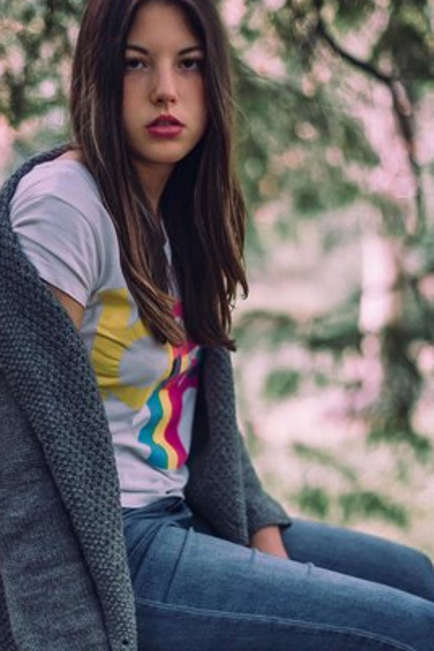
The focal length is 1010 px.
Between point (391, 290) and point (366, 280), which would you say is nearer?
point (391, 290)

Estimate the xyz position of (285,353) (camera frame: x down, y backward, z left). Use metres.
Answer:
(0.16, -5.51, -0.37)

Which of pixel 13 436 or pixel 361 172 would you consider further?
pixel 361 172

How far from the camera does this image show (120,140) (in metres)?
2.07

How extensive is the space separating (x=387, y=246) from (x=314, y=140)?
3.62ft

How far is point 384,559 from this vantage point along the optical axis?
2352 millimetres

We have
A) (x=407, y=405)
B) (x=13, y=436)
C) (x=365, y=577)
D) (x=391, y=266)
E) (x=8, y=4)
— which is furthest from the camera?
(x=391, y=266)

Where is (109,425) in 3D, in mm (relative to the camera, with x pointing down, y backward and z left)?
(199, -2002, 215)

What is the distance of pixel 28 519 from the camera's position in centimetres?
181

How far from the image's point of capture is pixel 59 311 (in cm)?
185

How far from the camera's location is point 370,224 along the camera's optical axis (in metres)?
5.82

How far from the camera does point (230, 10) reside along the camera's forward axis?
418 centimetres

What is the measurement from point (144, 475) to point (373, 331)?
128 inches

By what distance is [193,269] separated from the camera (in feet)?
7.50

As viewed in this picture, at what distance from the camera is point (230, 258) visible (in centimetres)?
229

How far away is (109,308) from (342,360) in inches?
134

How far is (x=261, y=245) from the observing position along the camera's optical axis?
662 centimetres

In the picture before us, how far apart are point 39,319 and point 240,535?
0.80 m

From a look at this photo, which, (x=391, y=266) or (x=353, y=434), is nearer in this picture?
(x=391, y=266)

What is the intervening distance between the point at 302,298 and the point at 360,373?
11.2m

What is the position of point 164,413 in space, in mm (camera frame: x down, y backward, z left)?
(193, -2195, 115)

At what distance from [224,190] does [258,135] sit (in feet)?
8.28

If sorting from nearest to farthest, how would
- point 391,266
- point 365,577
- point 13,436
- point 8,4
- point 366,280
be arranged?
point 13,436 → point 365,577 → point 8,4 → point 391,266 → point 366,280
